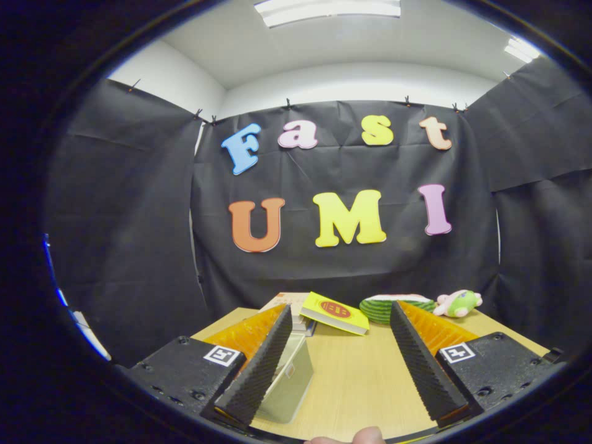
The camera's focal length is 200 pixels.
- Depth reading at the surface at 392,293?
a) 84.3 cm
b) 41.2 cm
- a
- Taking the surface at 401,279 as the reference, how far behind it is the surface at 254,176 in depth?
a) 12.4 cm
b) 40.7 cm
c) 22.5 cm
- c
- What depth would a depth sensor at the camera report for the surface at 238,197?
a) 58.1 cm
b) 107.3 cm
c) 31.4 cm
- b
